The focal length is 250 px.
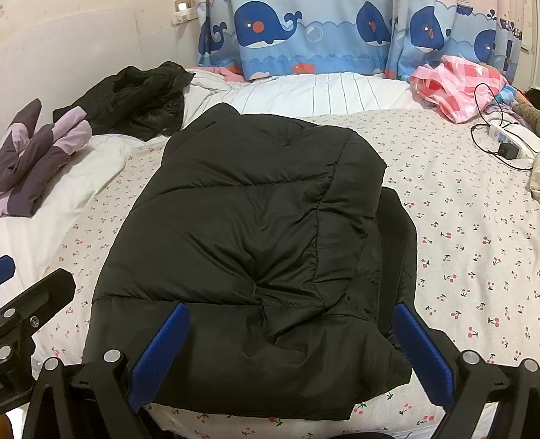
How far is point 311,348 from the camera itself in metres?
0.125

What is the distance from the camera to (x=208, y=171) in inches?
8.59

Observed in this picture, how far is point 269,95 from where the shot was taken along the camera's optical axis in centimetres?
82.8

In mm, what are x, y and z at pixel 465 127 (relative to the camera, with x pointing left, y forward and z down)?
(-597, 563, -298)

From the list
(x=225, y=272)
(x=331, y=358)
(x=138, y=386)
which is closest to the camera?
(x=138, y=386)

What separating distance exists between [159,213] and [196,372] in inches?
5.07

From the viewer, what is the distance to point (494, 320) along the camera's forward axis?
177 millimetres

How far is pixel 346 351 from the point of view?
12.8cm

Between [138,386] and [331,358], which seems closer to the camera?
[138,386]

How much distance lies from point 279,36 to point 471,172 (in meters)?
0.915

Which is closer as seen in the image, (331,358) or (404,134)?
(331,358)

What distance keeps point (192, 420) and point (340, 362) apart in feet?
0.608

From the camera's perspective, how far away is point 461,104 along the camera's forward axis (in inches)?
22.25

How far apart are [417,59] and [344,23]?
343 mm

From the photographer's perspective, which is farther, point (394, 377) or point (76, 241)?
point (76, 241)

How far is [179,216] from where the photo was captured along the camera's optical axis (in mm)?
184

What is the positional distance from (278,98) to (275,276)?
78.4 centimetres

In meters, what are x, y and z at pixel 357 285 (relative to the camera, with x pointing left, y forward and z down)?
(-0.066, 0.178, 0.051)

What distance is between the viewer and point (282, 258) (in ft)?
0.542

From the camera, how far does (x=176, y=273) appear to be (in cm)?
15.7

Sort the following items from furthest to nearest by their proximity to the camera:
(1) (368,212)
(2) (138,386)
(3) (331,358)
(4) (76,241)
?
(4) (76,241), (1) (368,212), (3) (331,358), (2) (138,386)

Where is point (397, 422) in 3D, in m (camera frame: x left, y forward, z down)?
(-0.120, 0.158, 0.197)

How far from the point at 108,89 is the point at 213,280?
2.857 feet
